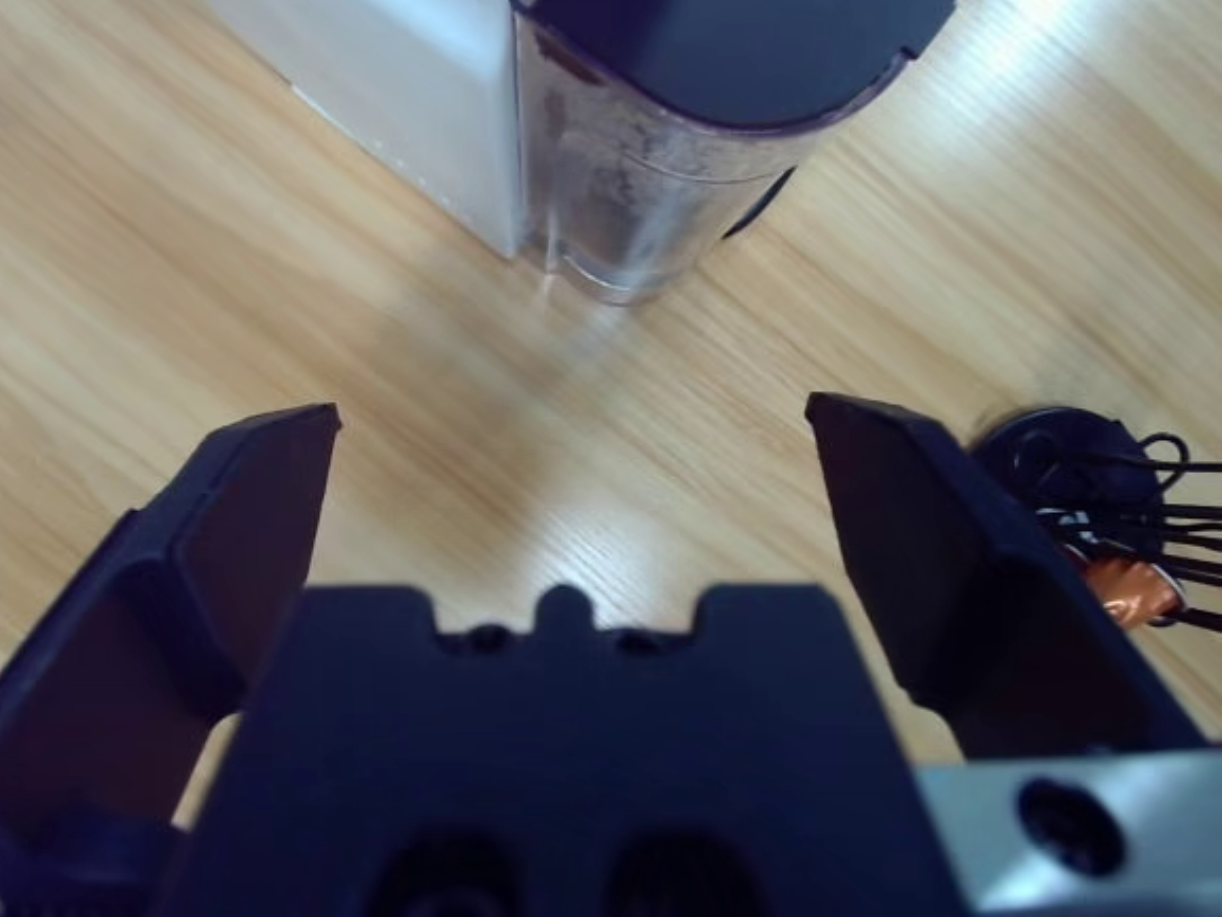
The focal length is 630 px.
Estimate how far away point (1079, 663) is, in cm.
6.5
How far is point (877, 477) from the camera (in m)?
0.098
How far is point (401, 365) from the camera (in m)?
0.287
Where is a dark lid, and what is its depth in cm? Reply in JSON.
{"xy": [763, 18], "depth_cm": 12.5}
